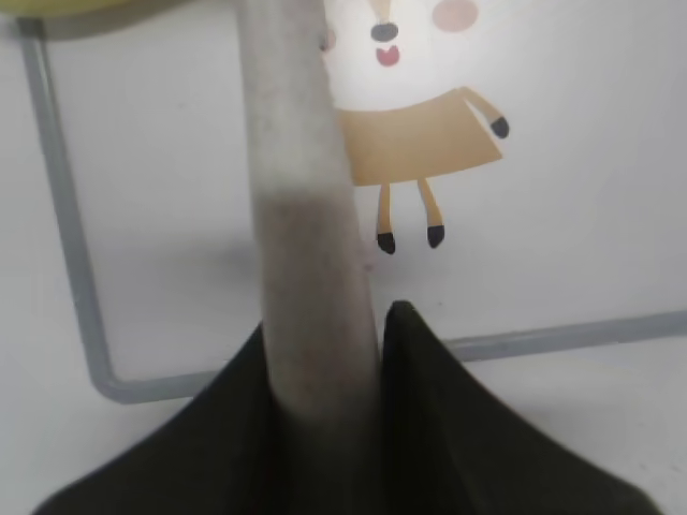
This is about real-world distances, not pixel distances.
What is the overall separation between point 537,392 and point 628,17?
4.69 inches

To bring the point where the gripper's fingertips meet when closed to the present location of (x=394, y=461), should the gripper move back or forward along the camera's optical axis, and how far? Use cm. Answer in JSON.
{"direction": "back", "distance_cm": 2.2}

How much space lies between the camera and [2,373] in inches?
7.46

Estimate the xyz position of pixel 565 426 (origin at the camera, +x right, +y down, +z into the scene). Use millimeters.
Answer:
(72, 62, 175)

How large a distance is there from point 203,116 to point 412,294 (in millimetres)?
88

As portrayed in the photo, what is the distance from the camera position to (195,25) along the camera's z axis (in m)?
0.165

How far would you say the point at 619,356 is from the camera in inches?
6.72

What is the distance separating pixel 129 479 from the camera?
0.200 ft

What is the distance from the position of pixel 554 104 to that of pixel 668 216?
1.90 inches

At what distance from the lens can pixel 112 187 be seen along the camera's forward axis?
17.3 cm

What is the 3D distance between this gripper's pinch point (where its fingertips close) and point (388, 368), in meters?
0.015

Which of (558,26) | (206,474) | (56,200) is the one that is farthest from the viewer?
(56,200)

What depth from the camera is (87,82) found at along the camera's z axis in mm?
170

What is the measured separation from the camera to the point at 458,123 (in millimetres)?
163

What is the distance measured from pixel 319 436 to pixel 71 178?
132mm

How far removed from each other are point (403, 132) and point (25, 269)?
0.451 feet

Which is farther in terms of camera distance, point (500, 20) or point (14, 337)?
point (14, 337)

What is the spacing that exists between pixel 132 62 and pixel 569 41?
0.135 m

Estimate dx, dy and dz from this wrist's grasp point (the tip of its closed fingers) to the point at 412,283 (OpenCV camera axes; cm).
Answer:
(2.3, -1.1, 4.8)

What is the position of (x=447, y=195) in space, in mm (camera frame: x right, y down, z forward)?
(32, -13, 165)

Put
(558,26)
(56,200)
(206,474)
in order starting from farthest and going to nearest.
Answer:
(56,200)
(558,26)
(206,474)

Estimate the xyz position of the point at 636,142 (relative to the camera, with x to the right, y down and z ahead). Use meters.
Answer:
(0.087, -0.029, 0.160)

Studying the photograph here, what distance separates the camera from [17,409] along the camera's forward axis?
0.191 meters

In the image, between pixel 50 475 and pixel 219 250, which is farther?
pixel 50 475

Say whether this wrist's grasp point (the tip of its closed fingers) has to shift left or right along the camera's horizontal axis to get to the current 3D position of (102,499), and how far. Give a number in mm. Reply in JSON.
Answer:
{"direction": "left", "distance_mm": 25}

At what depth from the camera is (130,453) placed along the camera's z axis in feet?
0.222

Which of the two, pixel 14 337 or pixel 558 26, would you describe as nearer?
pixel 558 26
